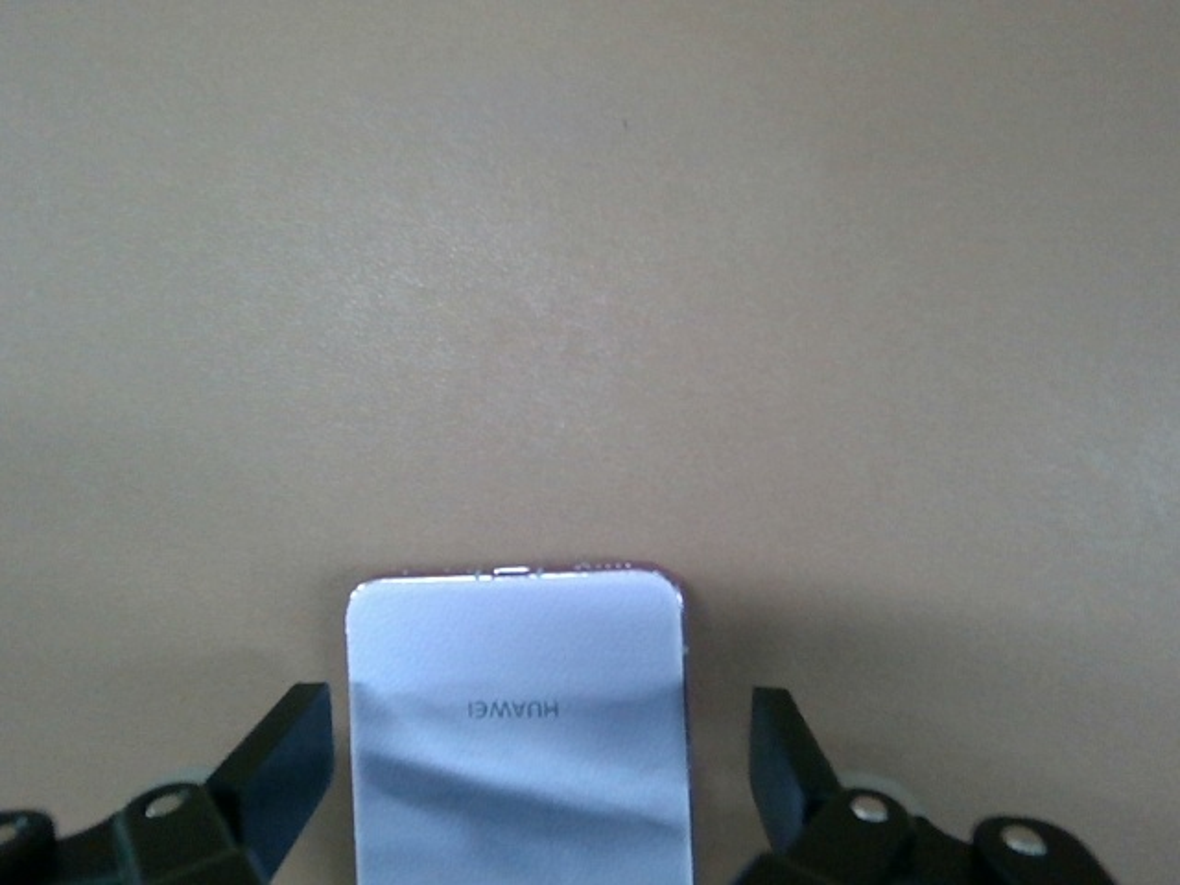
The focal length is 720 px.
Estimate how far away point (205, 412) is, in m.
0.175
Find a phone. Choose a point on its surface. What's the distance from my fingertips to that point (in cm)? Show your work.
Where the fingertips would meet: pixel (547, 705), depth ≈ 16.4 cm
Phone: pixel (519, 692), depth ≈ 15.4 cm
Ahead = object depth - fingertip depth = 15.4 - 16.4 = -1.0 cm
Right of the fingertips ≈ -0.5 cm
Down from the fingertips ≈ -0.6 cm
Straight-line distance = √(ahead² + right² + down²) = √((-1.0)² + (-0.5)² + (-0.6)²) = 1.3 cm
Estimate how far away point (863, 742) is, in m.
0.170
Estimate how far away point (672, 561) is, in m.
0.172
